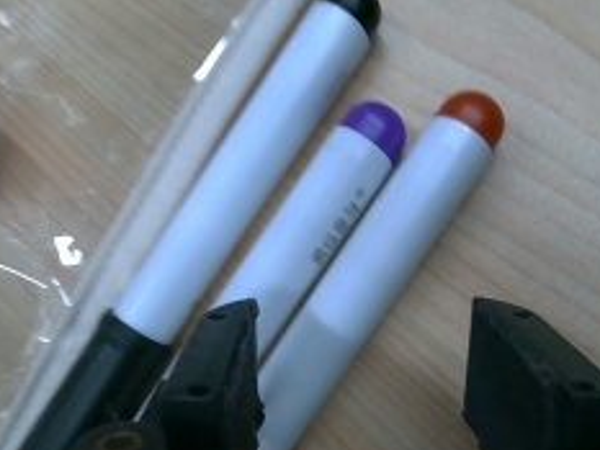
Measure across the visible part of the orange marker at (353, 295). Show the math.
Physical size ≈ 1.5 cm
Edge pixels: (323, 276), (383, 315)
Apparent size = sqrt((383 - 323)^2 + (315 - 276)^2) = 72 px
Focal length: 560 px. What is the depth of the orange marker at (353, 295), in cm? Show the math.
Distance = focal length * physical size / apparent size = 560 * 1.5 / 72 = 11.7 cm
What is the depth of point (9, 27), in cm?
14.9
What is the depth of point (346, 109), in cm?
12.9
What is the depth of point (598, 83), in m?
0.121
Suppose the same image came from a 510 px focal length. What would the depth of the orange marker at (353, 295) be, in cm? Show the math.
Distance = focal length * physical size / apparent size = 510 * 1.5 / 72 = 10.6 cm
